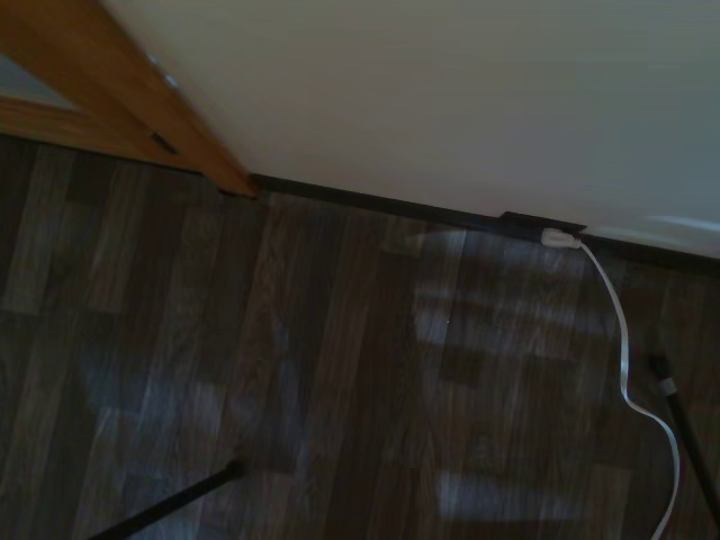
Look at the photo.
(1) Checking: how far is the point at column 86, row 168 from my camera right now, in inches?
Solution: 39.7
